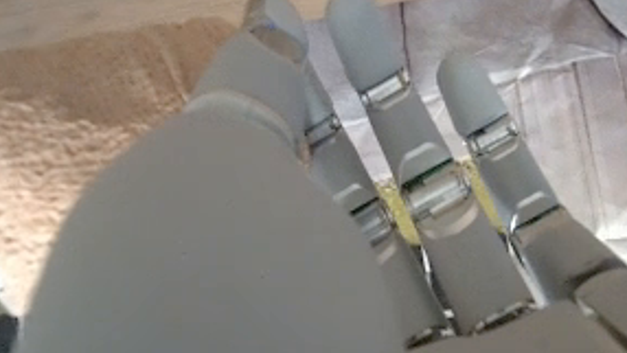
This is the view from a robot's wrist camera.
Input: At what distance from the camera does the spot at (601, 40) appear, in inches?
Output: Its depth is about 16.5 inches.
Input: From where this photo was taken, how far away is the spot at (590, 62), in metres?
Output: Depth: 0.414 metres.
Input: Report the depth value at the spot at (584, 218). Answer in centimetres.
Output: It's about 37.0 centimetres away.
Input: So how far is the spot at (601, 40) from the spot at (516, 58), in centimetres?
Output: Close to 7.3 centimetres.
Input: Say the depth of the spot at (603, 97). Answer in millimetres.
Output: Roughly 398 millimetres from the viewpoint.
